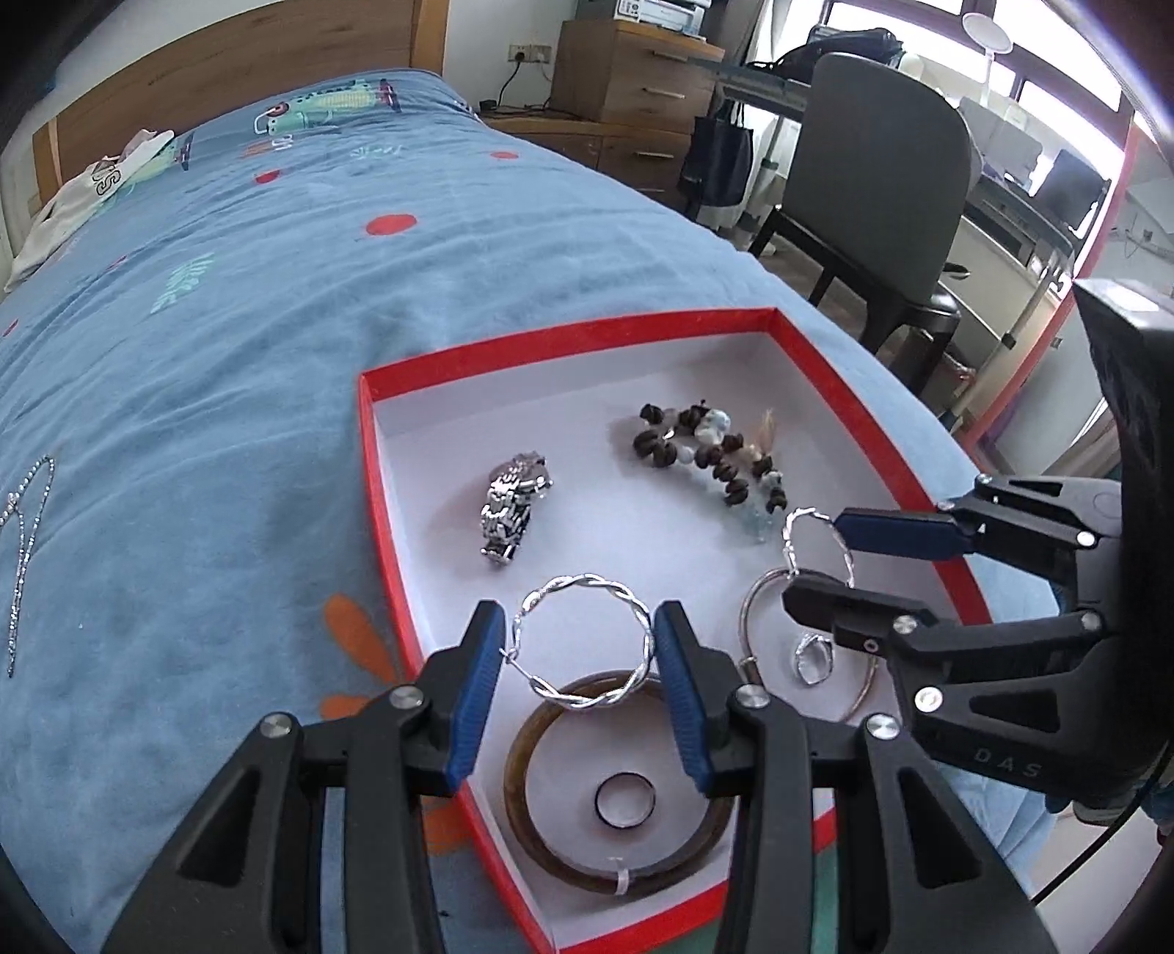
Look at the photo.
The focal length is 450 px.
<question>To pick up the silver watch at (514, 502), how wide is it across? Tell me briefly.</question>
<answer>roughly 1.8 cm</answer>
